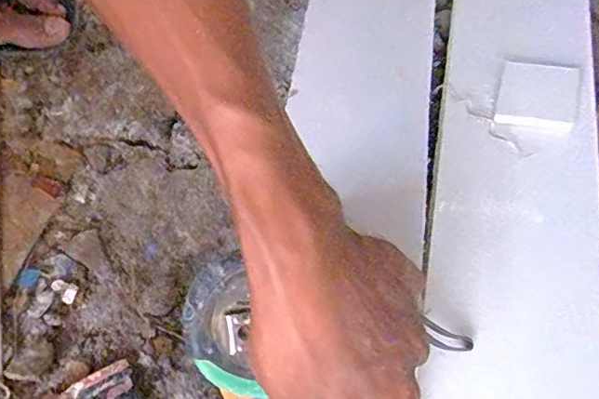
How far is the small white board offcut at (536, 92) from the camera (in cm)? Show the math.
Opposite edges: (497, 91), (578, 101)
Physical span ≈ 5.7 cm
Span in pixels = √((578 − 497)² + (101 − 91)²) = 82 px
Focal length ≈ 550 px
Depth = focal length × physical span / span in pixels = 550 × 5.7 / 82 = 38.2 cm
